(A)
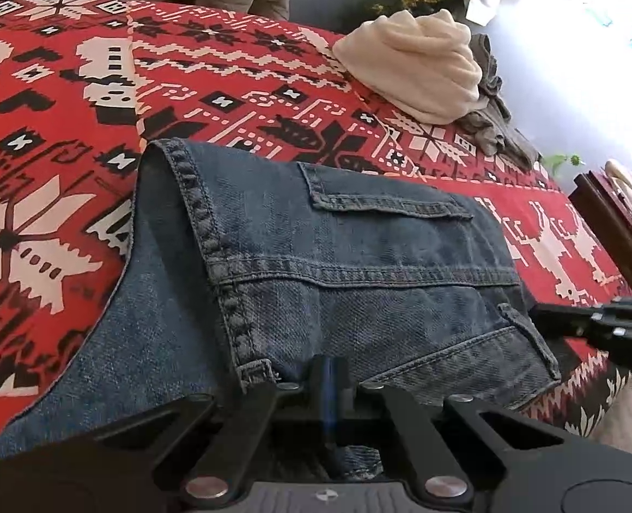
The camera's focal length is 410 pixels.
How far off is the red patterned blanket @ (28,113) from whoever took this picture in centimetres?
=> 20.3
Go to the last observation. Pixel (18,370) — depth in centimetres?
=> 12.2
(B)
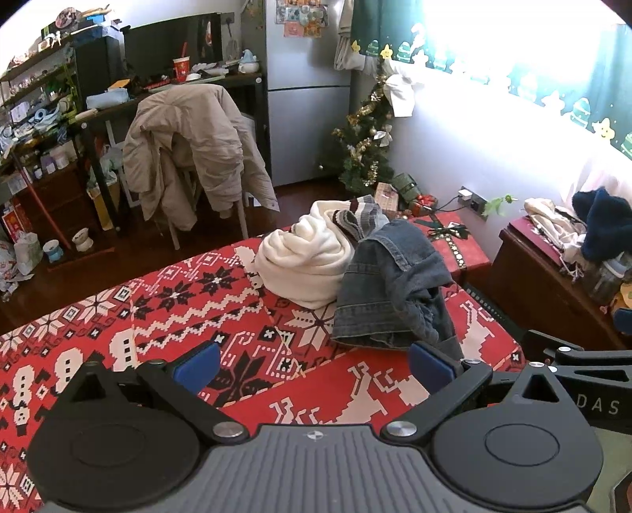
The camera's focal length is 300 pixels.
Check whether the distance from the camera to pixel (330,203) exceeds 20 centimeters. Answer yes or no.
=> yes
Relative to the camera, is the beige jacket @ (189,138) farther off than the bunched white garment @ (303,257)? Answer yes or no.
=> yes
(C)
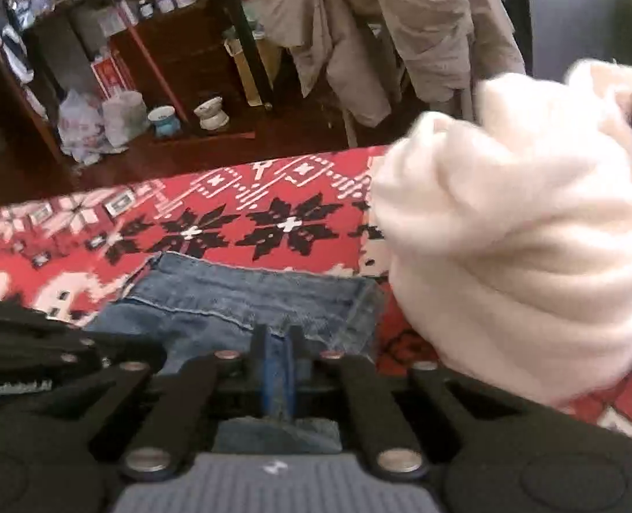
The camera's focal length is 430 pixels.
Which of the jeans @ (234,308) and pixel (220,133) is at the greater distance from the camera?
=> pixel (220,133)
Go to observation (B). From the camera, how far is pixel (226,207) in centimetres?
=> 118.7
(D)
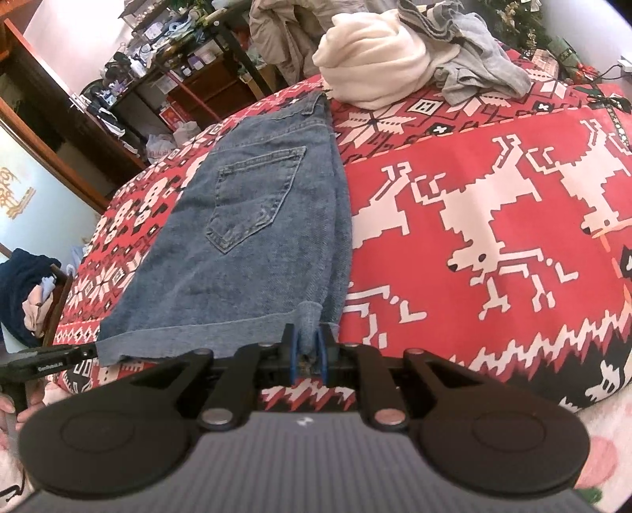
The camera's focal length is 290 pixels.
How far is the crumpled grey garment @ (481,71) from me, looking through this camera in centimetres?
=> 23.4
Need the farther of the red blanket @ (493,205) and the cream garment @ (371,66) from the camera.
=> cream garment
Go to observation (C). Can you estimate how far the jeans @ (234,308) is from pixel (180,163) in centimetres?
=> 143.0
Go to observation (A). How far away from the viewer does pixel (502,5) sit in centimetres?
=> 116.1
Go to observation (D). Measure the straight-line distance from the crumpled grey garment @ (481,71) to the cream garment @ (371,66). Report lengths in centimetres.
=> 13.1
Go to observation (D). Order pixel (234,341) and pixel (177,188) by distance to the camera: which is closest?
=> pixel (234,341)
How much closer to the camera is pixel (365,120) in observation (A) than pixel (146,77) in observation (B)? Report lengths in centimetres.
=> 85.8
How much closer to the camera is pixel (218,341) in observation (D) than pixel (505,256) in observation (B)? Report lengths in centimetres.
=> 48.5
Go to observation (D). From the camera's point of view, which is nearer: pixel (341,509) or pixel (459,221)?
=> pixel (341,509)
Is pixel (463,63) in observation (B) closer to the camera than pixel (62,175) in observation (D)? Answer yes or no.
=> yes
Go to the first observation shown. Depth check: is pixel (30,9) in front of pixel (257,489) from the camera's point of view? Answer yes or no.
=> no
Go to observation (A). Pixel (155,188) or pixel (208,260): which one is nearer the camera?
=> pixel (208,260)
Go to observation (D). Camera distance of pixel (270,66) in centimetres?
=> 154.2
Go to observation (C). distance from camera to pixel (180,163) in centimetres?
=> 151.7
